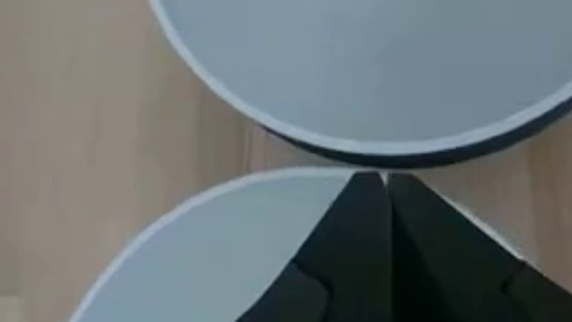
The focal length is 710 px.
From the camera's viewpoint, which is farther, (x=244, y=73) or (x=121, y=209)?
(x=121, y=209)

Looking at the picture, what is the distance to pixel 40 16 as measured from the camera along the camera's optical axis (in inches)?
12.71

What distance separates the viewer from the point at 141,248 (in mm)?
206

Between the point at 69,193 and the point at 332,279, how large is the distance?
248 millimetres

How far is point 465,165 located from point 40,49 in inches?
7.57

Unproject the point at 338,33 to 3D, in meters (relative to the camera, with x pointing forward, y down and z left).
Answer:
(0.244, -0.045, -0.019)

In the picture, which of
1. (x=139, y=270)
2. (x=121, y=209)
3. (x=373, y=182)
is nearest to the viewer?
(x=373, y=182)

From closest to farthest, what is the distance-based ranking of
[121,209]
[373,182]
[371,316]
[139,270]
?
[371,316], [373,182], [139,270], [121,209]

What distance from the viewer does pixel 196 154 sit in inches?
11.59

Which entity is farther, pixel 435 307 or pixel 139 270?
pixel 139 270

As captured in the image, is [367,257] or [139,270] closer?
[367,257]

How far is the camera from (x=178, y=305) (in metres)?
0.22

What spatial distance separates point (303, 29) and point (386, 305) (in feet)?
0.60

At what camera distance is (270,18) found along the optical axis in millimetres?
234

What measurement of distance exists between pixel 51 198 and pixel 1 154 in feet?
0.10

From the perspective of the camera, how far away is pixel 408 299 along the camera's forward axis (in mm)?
85

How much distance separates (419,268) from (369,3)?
183 millimetres

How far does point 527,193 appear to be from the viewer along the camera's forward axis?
264mm

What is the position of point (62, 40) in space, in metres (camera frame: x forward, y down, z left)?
(0.318, -0.054, 0.099)

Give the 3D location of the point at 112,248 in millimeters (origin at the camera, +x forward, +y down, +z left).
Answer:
(293, 34, 69)

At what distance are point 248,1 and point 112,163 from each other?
106 millimetres

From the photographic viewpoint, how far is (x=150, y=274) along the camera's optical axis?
0.21 meters

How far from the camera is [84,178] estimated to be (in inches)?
11.89
